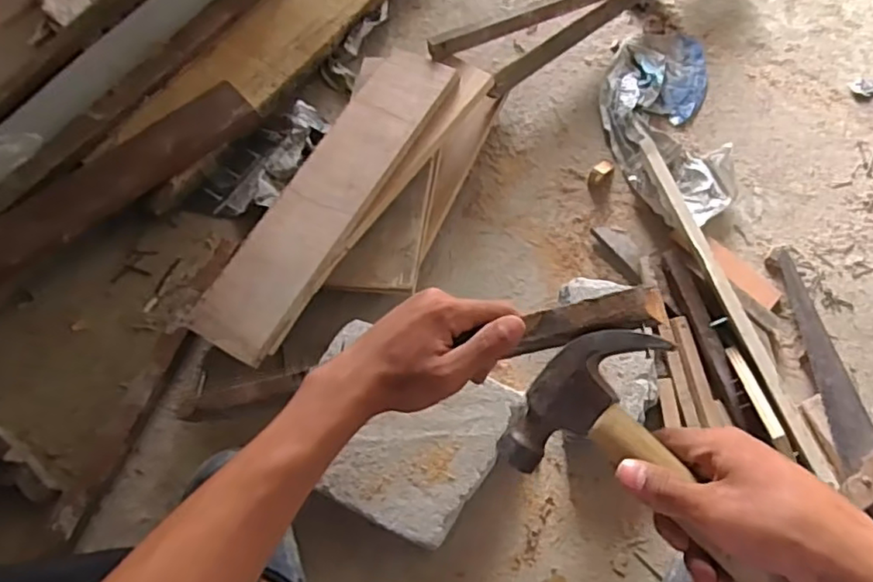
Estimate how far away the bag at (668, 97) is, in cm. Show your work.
Edges: (646, 32), (703, 227)
Actual size ≈ 32.4 cm
Size in pixels = sqrt((703 - 646)^2 + (227 - 32)^2) = 203 px
Focal length ≈ 620 px
Distance = focal length * actual size / size in pixels = 620 * 32.4 / 203 = 99.0 cm
